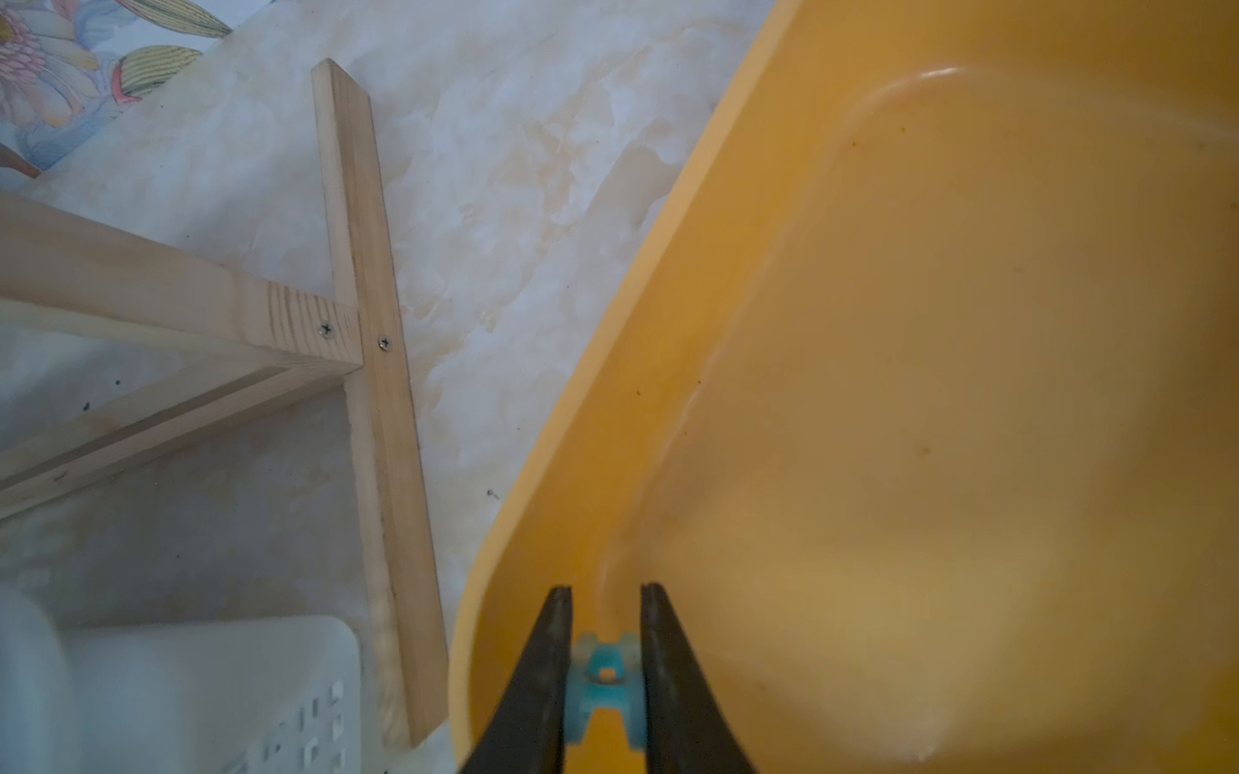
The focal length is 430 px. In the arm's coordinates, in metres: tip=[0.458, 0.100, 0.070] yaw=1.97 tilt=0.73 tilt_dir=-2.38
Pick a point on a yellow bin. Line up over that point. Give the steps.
Yellow bin: at (938, 402)
Where the gripper would land: (608, 618)
Offset right in the picture: about 0.086 m
Offset up in the picture: about 0.049 m
Picture right, in the arm's axes = (cos(yaw), sin(yaw)) = (cos(1.97), sin(1.97)) = (-0.389, 0.921)
Picture up, in the arm's axes = (-sin(yaw), cos(yaw)) = (-0.921, -0.389)
Move = offset right * picture right + offset up * picture up = 0.086 * (-0.389, 0.921) + 0.049 * (-0.921, -0.389) = (-0.079, 0.060) m
Goal = tip + move = (0.458, 0.100) + (-0.079, 0.060) = (0.379, 0.160) m
Length of the move = sqrt((-0.079)^2 + 0.060^2) = 0.099 m
Lined up to begin with (within 0.02 m)? 0.099 >= 0.02, so no
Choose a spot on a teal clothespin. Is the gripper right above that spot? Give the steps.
Teal clothespin: at (607, 690)
Where the gripper would land: (608, 618)
Offset right in the picture: about 0.006 m
Offset up in the picture: about -0.006 m
Picture right, in the arm's axes = (cos(yaw), sin(yaw)) = (cos(1.97), sin(1.97)) = (-0.389, 0.921)
Picture up, in the arm's axes = (-sin(yaw), cos(yaw)) = (-0.921, -0.389)
Move = offset right * picture right + offset up * picture up = 0.006 * (-0.389, 0.921) + (-0.006) * (-0.921, -0.389) = (0.003, 0.008) m
Goal = tip + move = (0.458, 0.100) + (0.003, 0.008) = (0.461, 0.108) m
Length of the move = sqrt(0.003^2 + 0.008^2) = 0.009 m
Lined up (within 0.02 m)? 0.009 < 0.02, so yes
